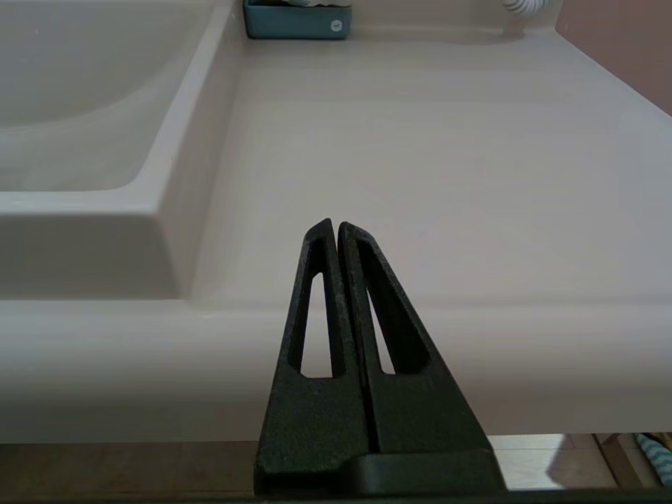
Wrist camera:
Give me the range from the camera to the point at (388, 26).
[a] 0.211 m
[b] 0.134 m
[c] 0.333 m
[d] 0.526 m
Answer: d
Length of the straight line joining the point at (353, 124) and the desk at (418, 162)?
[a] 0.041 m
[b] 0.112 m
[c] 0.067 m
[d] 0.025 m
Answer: c
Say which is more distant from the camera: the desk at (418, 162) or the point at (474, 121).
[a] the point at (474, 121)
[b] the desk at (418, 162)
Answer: a
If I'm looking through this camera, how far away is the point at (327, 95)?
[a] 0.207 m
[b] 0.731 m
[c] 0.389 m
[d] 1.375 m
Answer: c
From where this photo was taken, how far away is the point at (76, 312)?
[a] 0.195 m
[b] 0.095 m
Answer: a
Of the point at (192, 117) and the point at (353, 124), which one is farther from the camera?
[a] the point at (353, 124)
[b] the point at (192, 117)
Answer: a
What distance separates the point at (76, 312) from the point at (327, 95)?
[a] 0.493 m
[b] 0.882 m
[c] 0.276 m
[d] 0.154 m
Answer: c
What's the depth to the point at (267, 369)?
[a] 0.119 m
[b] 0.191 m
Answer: b
